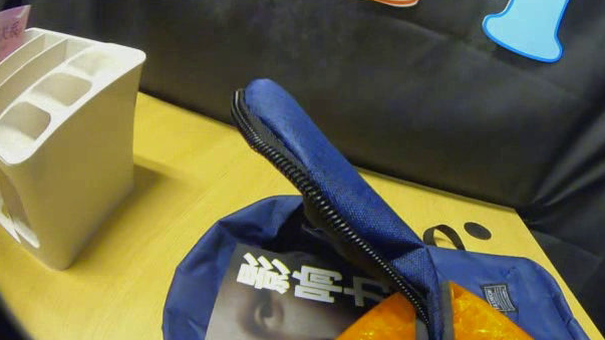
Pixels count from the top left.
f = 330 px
1. Is point 176,64 farther from the camera than point 576,53, or is it the other way around? Reply in plain English.
Point 176,64 is the more distant one.
2. At what distance from the camera does point 555,238 appear? Measure in mm. Reply in plain English.
603 mm from the camera.
3. What's the camera depth reading for point 442,19? Measure in mm. Reply in plain English.
I'd say 441 mm.
